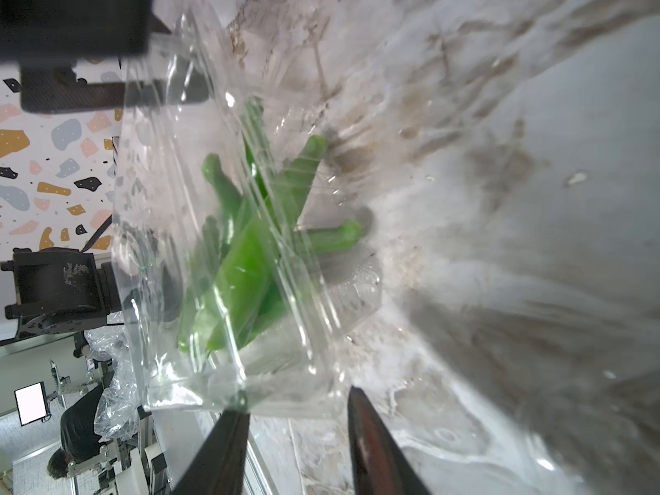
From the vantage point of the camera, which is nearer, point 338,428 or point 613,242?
point 613,242

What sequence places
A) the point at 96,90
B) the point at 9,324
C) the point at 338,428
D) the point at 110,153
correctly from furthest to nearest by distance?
the point at 110,153 → the point at 9,324 → the point at 338,428 → the point at 96,90

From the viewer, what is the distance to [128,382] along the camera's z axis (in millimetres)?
590

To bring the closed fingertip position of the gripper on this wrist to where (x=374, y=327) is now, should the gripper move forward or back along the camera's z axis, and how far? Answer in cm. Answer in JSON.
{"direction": "forward", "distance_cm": 3.1}

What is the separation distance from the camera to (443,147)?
0.313 feet

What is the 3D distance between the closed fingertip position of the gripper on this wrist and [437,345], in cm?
5.4

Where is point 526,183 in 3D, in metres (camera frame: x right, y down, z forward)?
(0.053, -0.016, 0.083)

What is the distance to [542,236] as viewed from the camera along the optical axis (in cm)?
8.3

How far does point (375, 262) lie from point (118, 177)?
581 mm

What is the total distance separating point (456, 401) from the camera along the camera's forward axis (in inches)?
4.17

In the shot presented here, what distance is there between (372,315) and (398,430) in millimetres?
47

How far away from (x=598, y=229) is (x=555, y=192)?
0.48 inches

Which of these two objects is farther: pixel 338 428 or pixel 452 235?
pixel 338 428

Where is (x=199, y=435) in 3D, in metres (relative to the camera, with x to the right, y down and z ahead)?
(-0.172, 0.228, 0.345)

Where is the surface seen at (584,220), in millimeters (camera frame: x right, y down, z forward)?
(62, -6, 77)

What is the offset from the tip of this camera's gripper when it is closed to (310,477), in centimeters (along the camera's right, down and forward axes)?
(-0.3, 8.8, 8.4)

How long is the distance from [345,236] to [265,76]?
0.322ft

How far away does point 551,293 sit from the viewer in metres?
0.083

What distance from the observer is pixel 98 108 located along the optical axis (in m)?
0.108

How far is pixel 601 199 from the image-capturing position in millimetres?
74

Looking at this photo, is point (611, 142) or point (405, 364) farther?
point (405, 364)

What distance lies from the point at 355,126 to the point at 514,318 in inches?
3.31

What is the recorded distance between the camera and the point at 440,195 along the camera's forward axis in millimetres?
98

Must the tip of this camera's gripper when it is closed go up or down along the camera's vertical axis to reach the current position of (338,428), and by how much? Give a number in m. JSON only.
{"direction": "down", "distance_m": 0.042}

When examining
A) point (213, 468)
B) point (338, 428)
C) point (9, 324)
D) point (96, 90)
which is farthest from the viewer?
point (9, 324)

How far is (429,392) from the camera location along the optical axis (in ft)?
0.369

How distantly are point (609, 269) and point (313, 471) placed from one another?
0.180 meters
